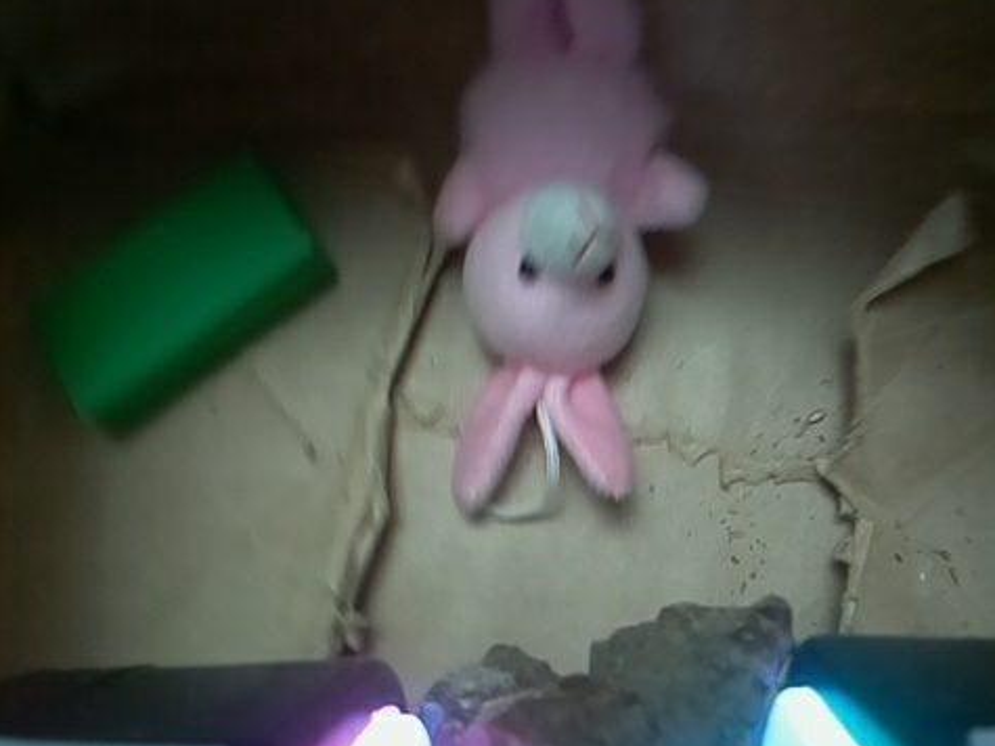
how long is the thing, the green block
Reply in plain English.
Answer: 64 mm end to end.
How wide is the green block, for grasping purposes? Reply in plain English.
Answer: Approximately 36 mm.
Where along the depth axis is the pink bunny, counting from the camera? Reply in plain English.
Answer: It's roughly 134 mm from the lens.
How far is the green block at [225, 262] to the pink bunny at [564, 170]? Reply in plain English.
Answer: They're about 77 mm apart.
